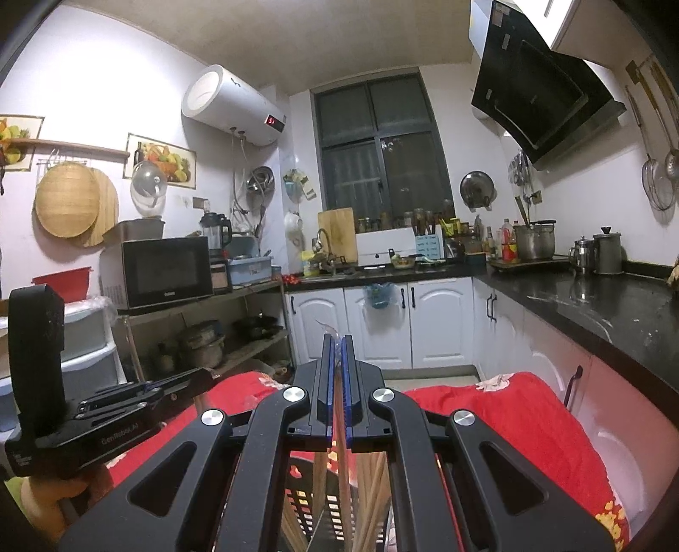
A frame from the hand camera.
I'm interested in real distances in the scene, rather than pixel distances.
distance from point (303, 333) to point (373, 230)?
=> 1.01m
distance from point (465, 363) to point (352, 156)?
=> 1.98m
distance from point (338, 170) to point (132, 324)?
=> 2.14m
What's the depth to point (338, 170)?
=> 2.33m
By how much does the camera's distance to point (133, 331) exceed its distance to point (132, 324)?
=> 0.28m
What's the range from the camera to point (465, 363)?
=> 1.47m
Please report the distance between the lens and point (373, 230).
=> 2.14m
